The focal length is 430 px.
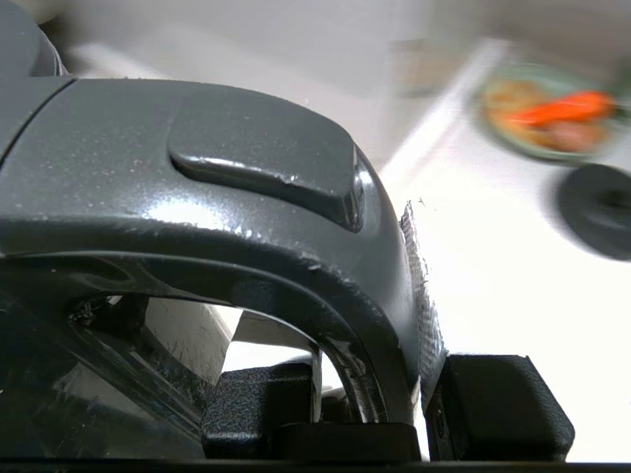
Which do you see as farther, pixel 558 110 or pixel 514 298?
pixel 558 110

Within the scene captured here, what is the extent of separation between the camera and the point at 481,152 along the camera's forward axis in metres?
0.57

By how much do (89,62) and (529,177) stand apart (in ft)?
2.06

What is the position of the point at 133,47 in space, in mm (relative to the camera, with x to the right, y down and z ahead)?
(-275, -287, 655)

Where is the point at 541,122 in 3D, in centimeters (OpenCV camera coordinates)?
(30.3, -15.3, 56.6)

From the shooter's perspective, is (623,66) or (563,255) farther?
(623,66)

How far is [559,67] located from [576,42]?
42mm

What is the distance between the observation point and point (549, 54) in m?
0.64

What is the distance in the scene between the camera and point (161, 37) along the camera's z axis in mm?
679

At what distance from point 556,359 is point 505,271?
0.10 m

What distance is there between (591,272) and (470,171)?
0.606 ft

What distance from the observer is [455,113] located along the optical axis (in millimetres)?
585

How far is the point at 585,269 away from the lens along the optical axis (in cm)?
46.8

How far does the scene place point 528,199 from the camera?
1.722 feet

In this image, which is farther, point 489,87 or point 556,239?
point 489,87

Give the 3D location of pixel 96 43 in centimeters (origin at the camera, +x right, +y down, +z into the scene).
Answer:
(-31.6, -28.0, 62.5)

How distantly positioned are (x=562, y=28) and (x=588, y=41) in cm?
4.0

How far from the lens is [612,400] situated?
1.263 feet

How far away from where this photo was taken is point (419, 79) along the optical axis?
60.8cm

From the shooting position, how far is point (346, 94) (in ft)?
2.10

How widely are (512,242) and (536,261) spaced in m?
0.03
